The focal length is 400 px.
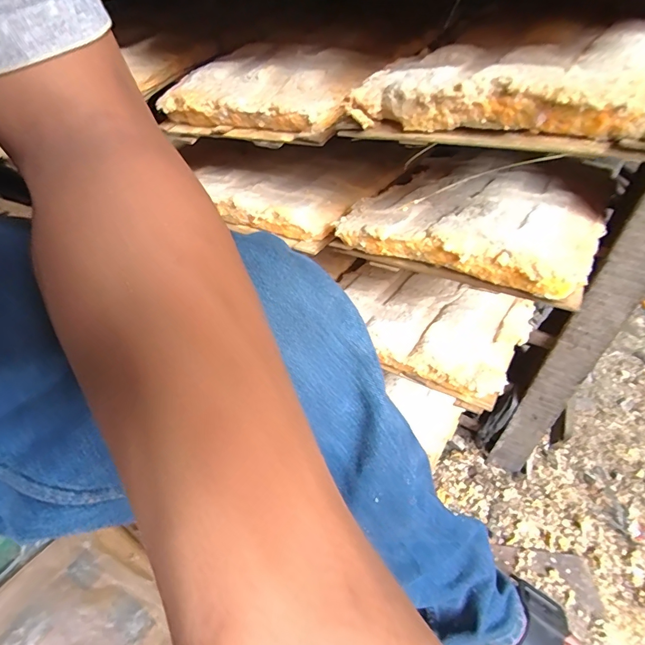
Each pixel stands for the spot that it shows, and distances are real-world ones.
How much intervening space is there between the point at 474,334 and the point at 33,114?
0.420 meters

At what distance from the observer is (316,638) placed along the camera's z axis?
0.071m

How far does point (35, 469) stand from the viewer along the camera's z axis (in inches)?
8.26

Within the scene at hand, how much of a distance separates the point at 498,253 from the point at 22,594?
22.26 inches

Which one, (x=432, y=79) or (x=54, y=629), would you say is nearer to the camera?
(x=432, y=79)

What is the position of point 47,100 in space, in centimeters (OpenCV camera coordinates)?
(-10.6, -8.6, 15.4)

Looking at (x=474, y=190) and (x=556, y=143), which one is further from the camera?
(x=474, y=190)

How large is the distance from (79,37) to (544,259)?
0.325 meters

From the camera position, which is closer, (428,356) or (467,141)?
(467,141)

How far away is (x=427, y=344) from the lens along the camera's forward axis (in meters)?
0.432

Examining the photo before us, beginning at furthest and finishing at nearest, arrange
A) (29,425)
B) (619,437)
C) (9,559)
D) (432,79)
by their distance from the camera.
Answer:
(619,437) > (9,559) > (432,79) > (29,425)

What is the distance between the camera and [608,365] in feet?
2.929

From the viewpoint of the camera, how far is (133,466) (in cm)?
9.7

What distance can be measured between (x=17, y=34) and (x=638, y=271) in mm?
502

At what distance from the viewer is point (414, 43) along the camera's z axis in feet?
1.525

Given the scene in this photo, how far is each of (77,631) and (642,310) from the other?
4.438ft

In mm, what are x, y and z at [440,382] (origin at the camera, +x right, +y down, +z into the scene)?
(125, 63, 421)

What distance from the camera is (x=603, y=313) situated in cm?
43.8

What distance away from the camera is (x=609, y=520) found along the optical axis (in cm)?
57.9

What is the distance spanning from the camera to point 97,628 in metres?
0.392

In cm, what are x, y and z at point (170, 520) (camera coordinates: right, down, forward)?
(-3.1, 4.1, 8.3)

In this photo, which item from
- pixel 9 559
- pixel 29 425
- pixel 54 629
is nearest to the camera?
pixel 29 425

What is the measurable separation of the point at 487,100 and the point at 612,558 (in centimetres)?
61.1
